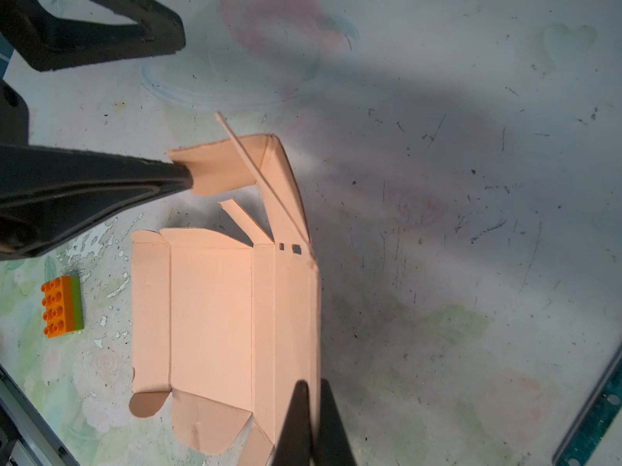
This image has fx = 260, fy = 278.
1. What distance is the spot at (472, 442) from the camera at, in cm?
19.0cm
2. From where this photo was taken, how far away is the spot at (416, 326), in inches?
8.3in
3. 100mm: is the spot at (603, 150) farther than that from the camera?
yes
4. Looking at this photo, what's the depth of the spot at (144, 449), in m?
0.270m
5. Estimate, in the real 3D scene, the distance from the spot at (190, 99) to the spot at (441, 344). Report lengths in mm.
354mm
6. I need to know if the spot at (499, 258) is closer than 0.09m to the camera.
no
